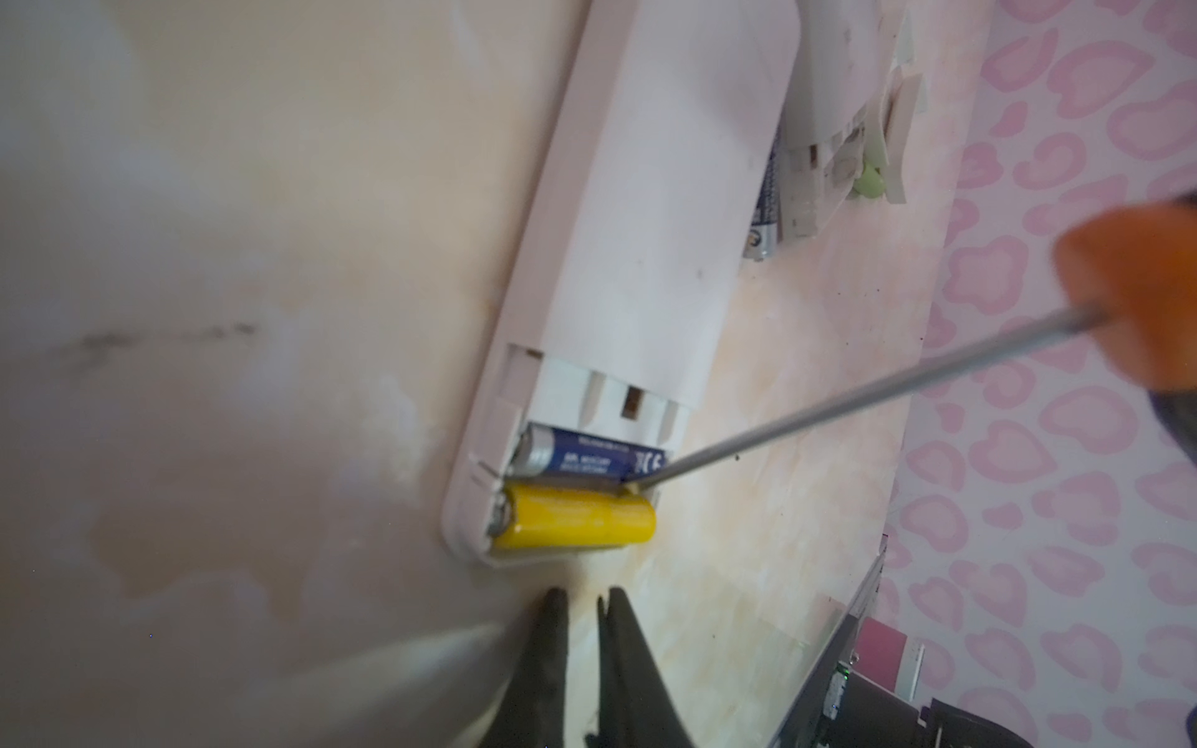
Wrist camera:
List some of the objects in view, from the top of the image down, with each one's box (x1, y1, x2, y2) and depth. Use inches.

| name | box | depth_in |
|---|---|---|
| white plastic part | [442, 0, 800, 565] | 2.9 |
| white plastic part | [777, 0, 882, 240] | 4.7 |
| blue battery | [508, 424, 665, 481] | 2.7 |
| yellow battery | [492, 483, 656, 550] | 2.9 |

